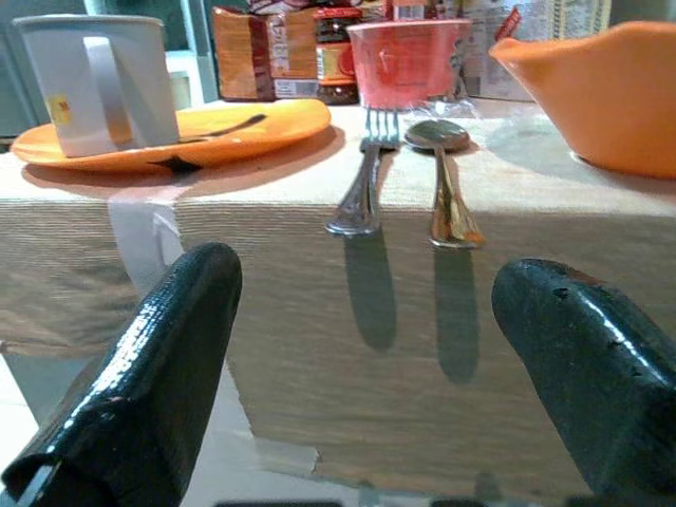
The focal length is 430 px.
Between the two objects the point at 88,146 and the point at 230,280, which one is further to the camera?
the point at 88,146

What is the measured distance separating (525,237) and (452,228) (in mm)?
42

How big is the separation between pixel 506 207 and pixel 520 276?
0.313 feet

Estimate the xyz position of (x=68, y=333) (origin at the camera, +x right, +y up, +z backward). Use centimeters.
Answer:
(-16.0, -4.9, -25.4)

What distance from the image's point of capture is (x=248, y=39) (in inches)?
23.33

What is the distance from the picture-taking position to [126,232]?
0.731 feet

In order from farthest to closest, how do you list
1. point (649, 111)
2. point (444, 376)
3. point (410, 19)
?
1. point (410, 19)
2. point (444, 376)
3. point (649, 111)

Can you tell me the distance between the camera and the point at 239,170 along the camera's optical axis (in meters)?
0.252

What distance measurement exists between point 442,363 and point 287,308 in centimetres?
8.5

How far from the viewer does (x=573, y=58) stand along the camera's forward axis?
17.0cm

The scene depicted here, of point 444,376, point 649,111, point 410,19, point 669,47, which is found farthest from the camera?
point 410,19

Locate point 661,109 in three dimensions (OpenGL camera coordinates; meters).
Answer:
(0.128, 0.056, -0.167)

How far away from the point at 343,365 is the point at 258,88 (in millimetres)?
501

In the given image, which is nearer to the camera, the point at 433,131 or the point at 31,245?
the point at 31,245

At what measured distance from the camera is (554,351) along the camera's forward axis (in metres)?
0.079

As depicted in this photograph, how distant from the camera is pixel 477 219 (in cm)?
18.0

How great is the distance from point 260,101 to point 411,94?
0.887 feet

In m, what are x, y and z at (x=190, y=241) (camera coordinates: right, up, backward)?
(-0.074, 0.005, -0.216)

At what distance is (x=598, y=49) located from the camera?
15.8 centimetres

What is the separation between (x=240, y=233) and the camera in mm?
209

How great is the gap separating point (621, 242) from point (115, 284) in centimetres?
24.8

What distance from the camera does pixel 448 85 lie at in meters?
0.455

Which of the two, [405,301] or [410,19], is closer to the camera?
[405,301]
